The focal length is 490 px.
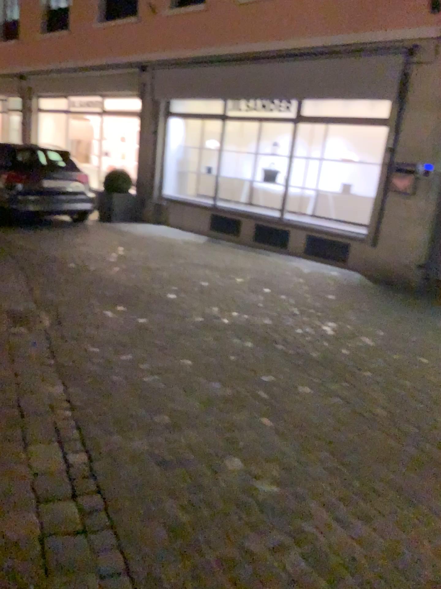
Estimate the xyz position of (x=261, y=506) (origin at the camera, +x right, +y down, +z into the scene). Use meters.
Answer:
(0.18, 0.91, 2.06)

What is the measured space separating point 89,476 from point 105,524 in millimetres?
304

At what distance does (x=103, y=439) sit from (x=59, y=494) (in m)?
0.44

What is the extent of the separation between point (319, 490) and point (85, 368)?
1.75 m

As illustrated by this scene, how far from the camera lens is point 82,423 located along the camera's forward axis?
2.57 meters

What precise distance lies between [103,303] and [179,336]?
1028 millimetres

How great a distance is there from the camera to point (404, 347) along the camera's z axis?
416 cm

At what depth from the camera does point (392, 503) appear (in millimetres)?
2123

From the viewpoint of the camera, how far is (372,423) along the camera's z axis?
2822 mm

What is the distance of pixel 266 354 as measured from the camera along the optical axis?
12.3 ft

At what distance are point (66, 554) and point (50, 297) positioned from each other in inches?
129

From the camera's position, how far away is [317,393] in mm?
3166

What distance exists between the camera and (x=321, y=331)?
439 cm

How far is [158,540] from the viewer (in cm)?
184

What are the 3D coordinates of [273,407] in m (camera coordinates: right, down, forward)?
(0.32, 0.71, 2.93)

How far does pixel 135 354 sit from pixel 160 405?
0.79m

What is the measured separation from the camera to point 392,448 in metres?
2.56

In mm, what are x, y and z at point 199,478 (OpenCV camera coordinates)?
(-89, 853, 2207)

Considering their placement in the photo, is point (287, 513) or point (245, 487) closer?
point (287, 513)
